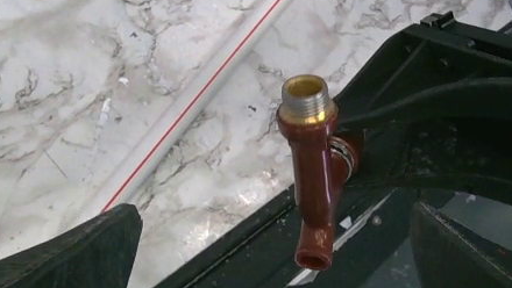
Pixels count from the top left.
Which side border of the image, left or right, has more space between it and the white pipe at (140, 164)? right
In a horizontally flipped copy of this photo, is the brown faucet at (326, 158) to the left or right of the white pipe at (140, 164)? left
If the camera may only move in a straight line, which of the brown faucet at (326, 158) or the white pipe at (140, 164) is the shorter trip to bump? the brown faucet
If the camera's view of one object were obstructed by the other after lining them up, which would be getting obstructed, the white pipe at (140, 164) or the brown faucet at (326, 158)? the white pipe
